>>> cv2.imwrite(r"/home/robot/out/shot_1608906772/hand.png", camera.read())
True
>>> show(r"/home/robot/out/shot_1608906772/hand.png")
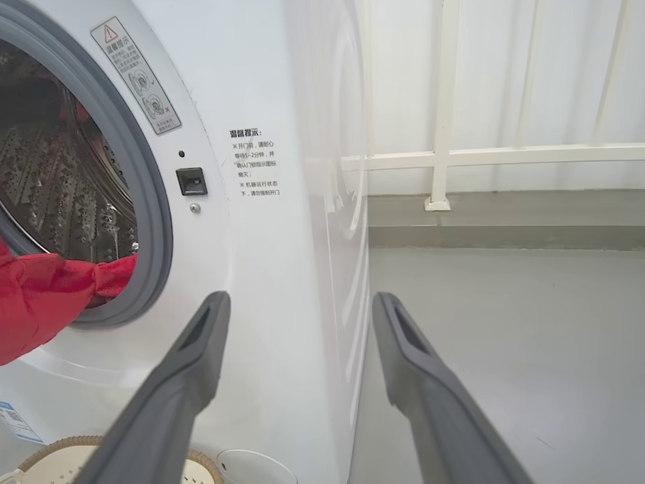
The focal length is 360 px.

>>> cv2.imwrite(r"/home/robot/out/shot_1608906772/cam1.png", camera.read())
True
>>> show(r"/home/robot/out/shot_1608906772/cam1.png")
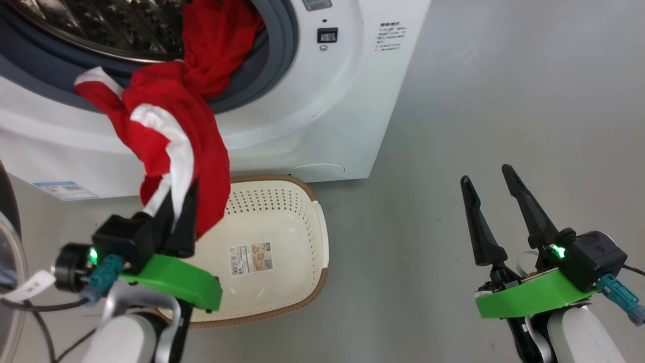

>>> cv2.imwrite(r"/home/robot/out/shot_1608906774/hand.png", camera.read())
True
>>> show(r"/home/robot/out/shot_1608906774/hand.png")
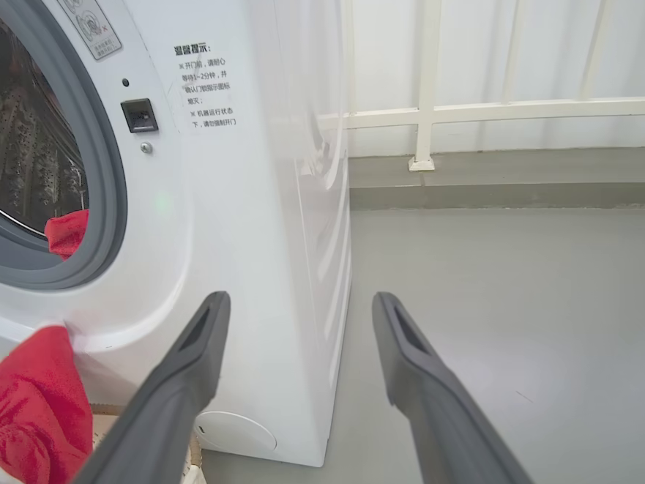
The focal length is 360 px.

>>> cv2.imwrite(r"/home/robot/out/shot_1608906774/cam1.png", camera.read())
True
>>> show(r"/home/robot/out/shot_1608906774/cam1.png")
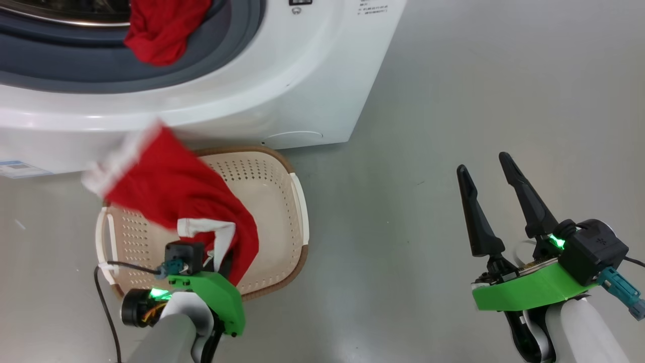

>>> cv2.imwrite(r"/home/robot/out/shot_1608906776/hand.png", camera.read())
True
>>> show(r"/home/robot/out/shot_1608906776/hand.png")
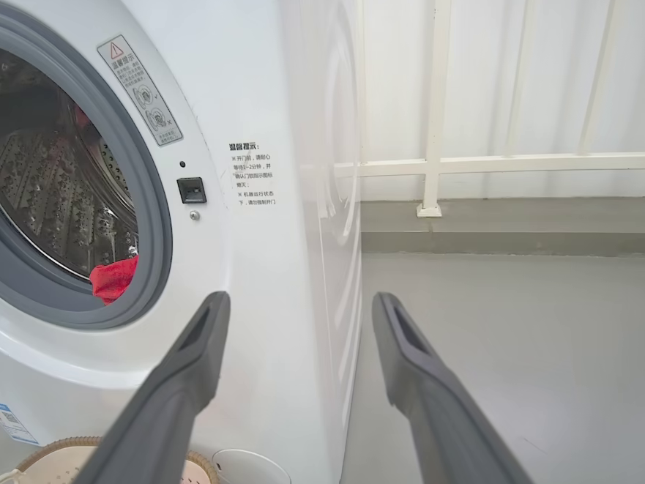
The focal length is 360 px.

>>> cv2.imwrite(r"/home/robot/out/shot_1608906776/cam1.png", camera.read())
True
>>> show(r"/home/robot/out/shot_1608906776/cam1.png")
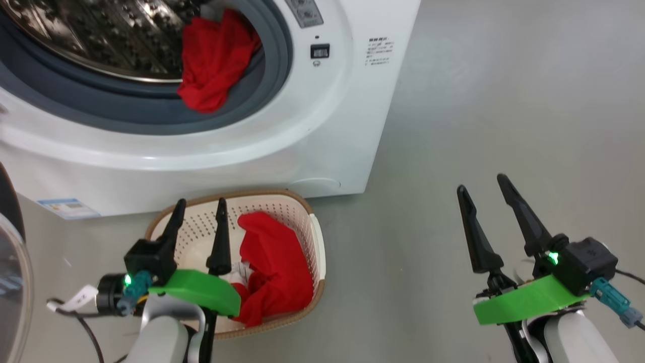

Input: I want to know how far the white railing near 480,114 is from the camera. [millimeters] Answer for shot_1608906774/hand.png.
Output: 1128
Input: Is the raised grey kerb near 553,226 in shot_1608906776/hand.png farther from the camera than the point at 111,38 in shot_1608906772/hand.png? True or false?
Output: true
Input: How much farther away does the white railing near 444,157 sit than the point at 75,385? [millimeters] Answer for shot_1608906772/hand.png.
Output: 744
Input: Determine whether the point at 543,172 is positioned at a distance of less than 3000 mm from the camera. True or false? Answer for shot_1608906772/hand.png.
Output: true
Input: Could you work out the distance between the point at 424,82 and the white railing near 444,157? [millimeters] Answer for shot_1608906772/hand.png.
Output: 229
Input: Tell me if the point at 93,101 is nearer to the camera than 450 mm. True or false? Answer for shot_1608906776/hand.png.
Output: true
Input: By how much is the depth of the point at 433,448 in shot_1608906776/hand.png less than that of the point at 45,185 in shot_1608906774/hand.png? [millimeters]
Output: 534
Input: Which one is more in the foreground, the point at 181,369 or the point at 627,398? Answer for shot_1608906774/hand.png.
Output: point at 181,369
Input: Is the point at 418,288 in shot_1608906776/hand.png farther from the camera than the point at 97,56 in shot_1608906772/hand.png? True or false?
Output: true
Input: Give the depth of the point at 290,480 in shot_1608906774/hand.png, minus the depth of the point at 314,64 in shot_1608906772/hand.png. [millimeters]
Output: 207
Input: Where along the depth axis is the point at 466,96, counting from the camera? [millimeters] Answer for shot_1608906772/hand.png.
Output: 1168
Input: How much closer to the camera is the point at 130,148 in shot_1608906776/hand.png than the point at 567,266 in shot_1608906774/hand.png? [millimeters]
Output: 546
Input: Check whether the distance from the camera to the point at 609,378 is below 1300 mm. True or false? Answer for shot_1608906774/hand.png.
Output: true
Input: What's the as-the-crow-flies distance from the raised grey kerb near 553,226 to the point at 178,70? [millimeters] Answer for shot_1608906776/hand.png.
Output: 1148
